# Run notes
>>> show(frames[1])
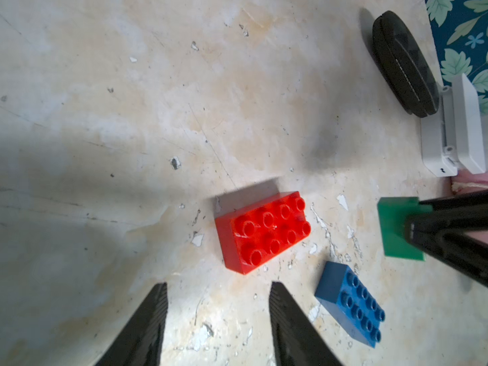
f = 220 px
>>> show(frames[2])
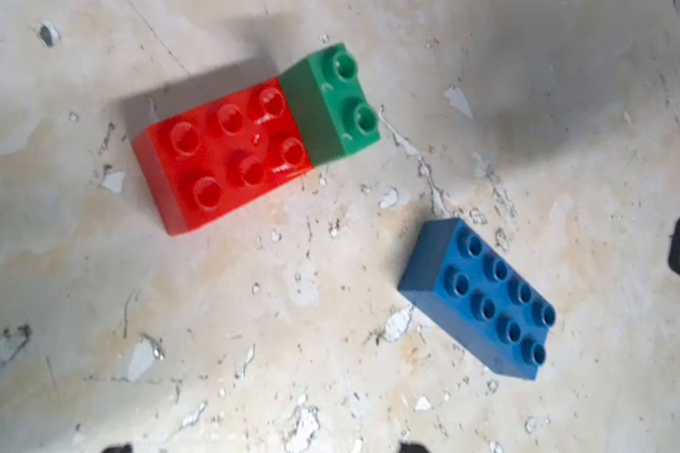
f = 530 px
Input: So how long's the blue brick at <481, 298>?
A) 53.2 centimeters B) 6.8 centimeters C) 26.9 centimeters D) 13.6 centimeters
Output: B)
